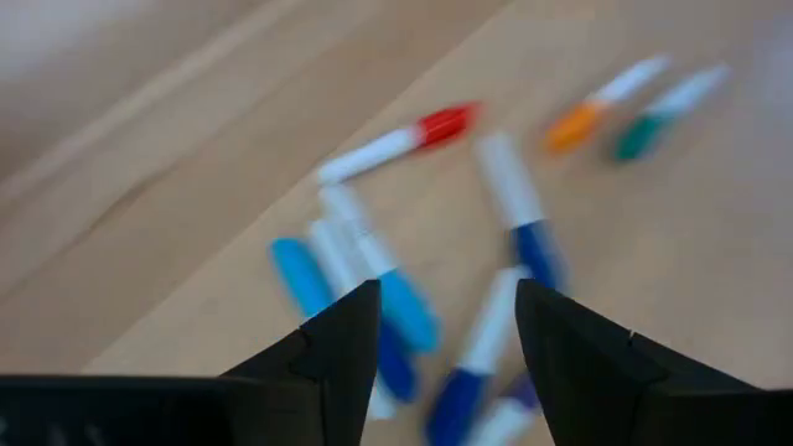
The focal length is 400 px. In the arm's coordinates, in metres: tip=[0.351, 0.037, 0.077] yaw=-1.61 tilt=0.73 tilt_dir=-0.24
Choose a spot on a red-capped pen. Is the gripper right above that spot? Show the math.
Red-capped pen: pixel (397, 139)
Where the gripper would land: (396, 328)
Offset right in the image ≈ -0.001 m
Offset up in the image ≈ 0.093 m
Image right, in the arm's axes = (cos(yaw), sin(yaw)) = (cos(-1.61), sin(-1.61)) = (-0.039, -0.999)
Image up, in the arm's axes = (-sin(yaw), cos(yaw)) = (0.999, -0.039)
Move = offset right * image right + offset up * image up = -0.001 * (-0.039, -0.999) + 0.093 * (0.999, -0.039) = (0.093, -0.003) m
Goal = tip + move = (0.351, 0.037) + (0.093, -0.003) = (0.444, 0.034) m
Length of the move = sqrt(0.093^2 + (-0.003)^2) = 0.093 m
Lined up (within 0.02 m)? 0.093 >= 0.02, so no
